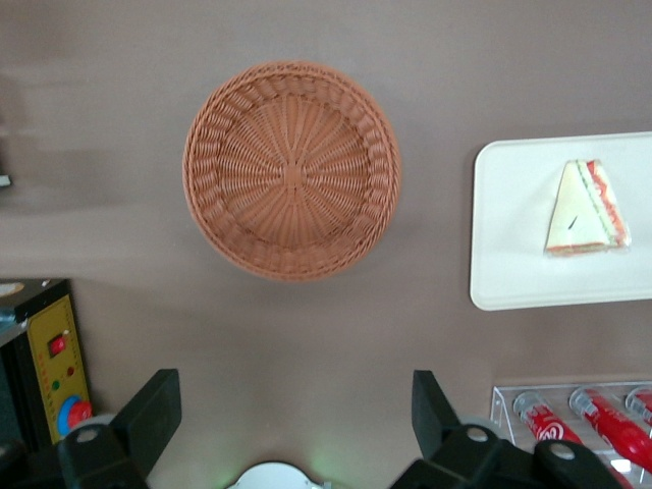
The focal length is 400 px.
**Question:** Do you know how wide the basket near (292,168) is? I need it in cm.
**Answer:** That'd be about 29.2 cm.

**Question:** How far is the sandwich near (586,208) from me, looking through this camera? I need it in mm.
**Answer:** Roughly 604 mm.

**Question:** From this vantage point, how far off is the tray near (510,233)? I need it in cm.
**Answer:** 61.3 cm from the camera.

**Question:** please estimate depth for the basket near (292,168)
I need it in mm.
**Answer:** 571 mm.

